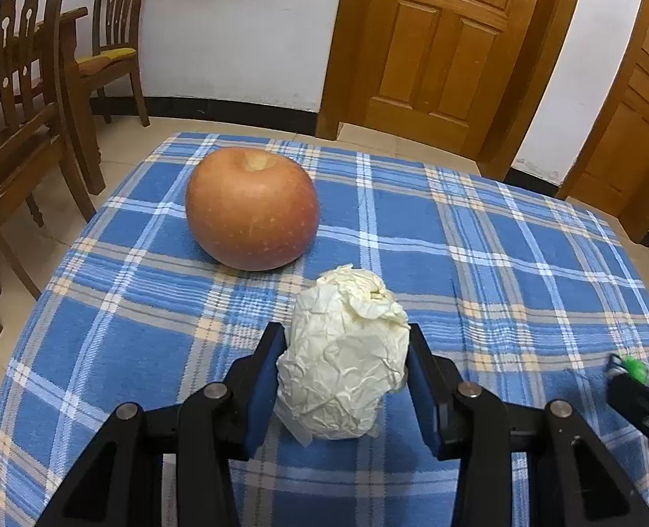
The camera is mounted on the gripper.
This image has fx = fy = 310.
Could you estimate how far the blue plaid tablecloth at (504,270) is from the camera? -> It's 8.1 inches away.
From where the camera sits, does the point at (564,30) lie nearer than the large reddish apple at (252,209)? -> no
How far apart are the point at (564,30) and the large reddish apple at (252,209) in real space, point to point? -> 60.5 inches
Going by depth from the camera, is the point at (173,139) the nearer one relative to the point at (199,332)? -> no
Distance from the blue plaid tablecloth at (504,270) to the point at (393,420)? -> The distance is about 5.6 inches.
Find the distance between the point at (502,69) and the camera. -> I'd say 45.0 inches.
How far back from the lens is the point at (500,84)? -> The camera is 47.5 inches from the point at (500,84).
